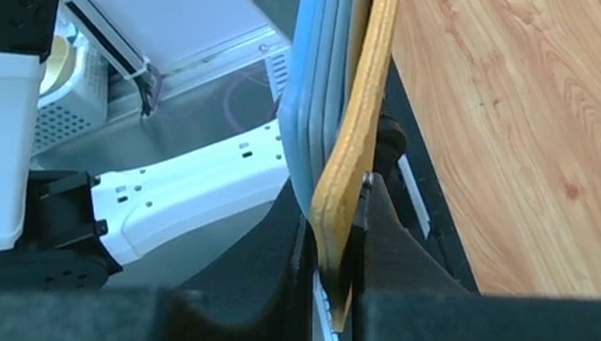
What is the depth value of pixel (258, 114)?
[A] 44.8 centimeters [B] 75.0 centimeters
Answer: [B]
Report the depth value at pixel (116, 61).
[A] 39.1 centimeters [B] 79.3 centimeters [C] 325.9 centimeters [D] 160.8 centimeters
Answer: [B]
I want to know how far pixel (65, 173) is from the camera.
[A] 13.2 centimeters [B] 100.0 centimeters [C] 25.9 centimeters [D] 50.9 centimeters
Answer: [D]
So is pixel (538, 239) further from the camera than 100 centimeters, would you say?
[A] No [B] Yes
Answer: [A]
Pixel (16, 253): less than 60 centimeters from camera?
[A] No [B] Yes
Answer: [B]
